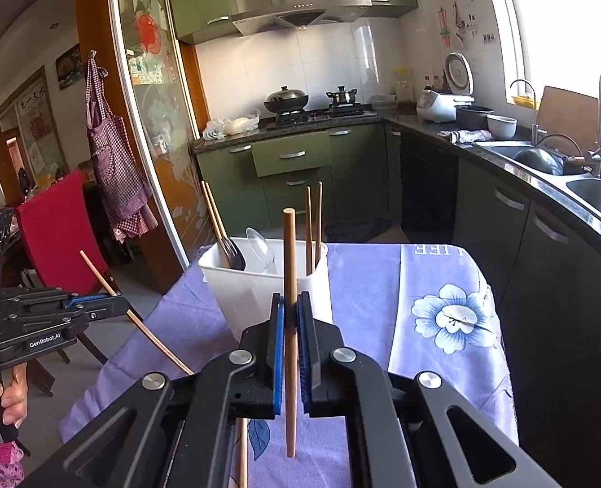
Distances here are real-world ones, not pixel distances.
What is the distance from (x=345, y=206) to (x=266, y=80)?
1201mm

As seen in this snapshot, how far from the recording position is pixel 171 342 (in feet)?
1.331

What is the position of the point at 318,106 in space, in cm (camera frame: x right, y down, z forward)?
(15.4, -111.8, 206.8)

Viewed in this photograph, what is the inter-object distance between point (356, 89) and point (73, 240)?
2.073 metres

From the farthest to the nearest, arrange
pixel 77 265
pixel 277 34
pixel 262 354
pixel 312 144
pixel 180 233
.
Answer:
pixel 277 34
pixel 312 144
pixel 180 233
pixel 77 265
pixel 262 354

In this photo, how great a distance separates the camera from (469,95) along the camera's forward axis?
1.159 m

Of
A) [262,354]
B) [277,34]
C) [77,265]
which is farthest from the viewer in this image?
[277,34]

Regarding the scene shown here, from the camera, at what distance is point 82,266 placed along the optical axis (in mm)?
1042

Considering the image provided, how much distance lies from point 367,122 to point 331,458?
1.764 metres

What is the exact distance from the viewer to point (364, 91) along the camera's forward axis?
201.2cm

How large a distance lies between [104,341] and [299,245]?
1.683 metres

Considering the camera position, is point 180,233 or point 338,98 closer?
point 180,233

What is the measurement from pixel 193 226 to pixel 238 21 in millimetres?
1368

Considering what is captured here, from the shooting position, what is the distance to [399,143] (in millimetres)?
1443

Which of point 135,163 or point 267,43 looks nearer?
point 135,163

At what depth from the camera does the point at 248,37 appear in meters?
1.733

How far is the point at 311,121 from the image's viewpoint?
1.672 m

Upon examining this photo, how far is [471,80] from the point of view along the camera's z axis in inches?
42.95

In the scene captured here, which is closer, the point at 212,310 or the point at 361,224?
the point at 212,310

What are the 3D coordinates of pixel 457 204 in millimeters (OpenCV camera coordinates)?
(626, -151, 966)

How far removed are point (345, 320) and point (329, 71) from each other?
214.5 centimetres

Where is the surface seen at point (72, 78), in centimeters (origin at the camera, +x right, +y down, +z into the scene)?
(-224.6, -164.7, 165.1)

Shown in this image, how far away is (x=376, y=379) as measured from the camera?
75 millimetres
